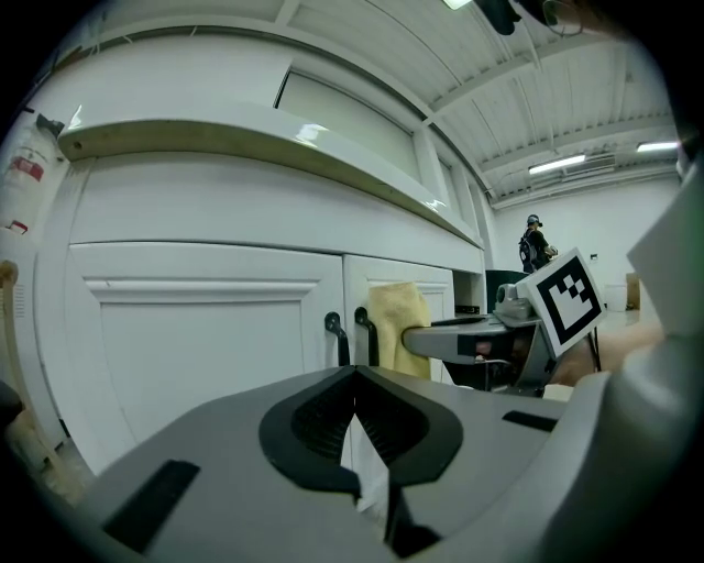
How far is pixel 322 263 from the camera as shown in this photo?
0.581 ft

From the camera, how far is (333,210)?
0.188m

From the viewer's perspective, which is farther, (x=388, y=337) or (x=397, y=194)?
(x=397, y=194)

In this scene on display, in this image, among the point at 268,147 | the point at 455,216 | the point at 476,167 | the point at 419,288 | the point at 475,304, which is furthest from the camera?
the point at 476,167

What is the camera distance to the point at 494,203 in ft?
10.388

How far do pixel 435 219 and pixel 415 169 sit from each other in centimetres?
179.4

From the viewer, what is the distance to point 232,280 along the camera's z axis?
0.126m

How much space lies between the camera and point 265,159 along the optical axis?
0.140 m

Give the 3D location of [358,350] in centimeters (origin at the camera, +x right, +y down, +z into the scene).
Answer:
(0.8, 8.2, 19.1)

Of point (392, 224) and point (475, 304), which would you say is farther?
point (475, 304)

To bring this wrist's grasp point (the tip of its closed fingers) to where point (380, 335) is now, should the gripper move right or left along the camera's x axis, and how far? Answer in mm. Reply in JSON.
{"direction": "right", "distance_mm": 23}

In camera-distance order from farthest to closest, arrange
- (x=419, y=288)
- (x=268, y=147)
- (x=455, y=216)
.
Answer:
(x=455, y=216) > (x=419, y=288) > (x=268, y=147)

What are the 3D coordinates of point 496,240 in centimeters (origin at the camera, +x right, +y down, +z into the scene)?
(327.0, -95.0, 299.8)

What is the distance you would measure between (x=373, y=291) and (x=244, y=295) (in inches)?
5.03

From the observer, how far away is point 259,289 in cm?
13.9

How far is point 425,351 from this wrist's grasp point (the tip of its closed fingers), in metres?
0.081

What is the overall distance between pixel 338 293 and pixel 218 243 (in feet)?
0.422

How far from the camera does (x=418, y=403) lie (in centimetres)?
6.1

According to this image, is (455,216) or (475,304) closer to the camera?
(455,216)

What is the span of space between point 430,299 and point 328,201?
0.811 feet

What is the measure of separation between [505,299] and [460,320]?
0.196ft

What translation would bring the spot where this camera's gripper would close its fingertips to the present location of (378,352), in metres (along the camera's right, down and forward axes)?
(0.023, 0.026, 0.067)

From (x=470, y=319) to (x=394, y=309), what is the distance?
0.323 feet

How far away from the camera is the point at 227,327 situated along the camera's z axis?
123 mm

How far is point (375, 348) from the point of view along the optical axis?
0.580 ft

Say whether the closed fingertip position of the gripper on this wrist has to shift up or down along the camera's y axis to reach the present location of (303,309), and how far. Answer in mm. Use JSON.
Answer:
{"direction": "up", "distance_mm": 26}

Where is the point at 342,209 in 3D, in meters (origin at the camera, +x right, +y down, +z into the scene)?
(-0.011, -0.090, 0.195)
